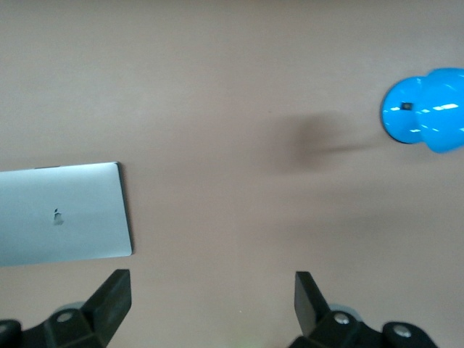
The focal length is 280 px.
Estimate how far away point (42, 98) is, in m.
0.572
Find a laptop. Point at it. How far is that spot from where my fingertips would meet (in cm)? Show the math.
Where the fingertips would meet: pixel (215, 277), depth ≈ 16.4 cm
Laptop: pixel (63, 213), depth ≈ 60.3 cm
Forward = object depth - fingertip depth = 60.3 - 16.4 = 43.9 cm
Right of the fingertips ≈ -35.8 cm
Down from the fingertips ≈ 2.3 cm
Straight-line distance = √(forward² + right² + down²) = √(43.9² + (-35.8)² + 2.3²) = 56.7 cm
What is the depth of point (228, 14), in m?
0.557
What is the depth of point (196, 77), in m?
0.574
